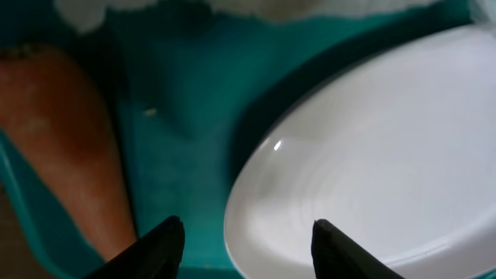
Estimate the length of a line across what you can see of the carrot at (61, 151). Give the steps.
Physical span ≈ 3.1 cm
Edge pixels: (35, 171), (108, 115)
Span in pixels = √((108 - 35)² + (171 - 115)²) = 92 px
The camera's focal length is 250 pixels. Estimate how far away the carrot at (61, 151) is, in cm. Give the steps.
Distance = focal length × physical span / span in pixels = 250 × 3.1 / 92 = 8.4 cm
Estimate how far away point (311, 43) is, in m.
0.092
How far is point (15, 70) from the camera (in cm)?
6.9
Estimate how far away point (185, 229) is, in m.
0.149
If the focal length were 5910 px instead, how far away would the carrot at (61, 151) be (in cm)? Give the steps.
Distance = focal length × physical span / span in pixels = 5910 × 3.1 / 92 = 199.1 cm
